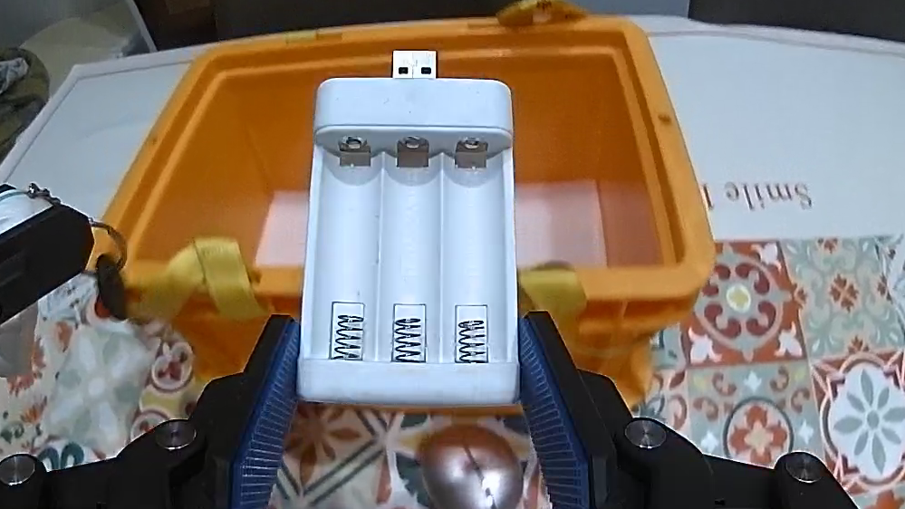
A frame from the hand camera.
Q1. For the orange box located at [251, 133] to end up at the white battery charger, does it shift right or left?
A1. right

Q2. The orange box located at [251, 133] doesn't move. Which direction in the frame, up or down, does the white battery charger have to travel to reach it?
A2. up

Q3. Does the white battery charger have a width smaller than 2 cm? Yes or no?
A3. No.

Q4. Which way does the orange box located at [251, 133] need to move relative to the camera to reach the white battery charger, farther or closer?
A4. closer

